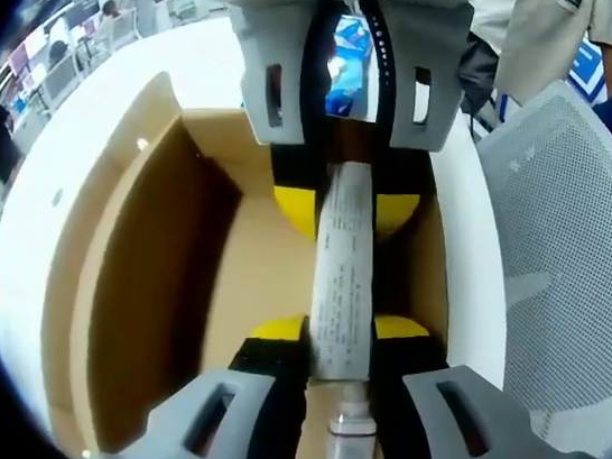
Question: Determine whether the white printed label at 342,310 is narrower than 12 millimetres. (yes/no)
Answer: no

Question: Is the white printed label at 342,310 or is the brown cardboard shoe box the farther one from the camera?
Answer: the brown cardboard shoe box

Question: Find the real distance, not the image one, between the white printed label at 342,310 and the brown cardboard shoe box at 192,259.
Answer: 115 millimetres

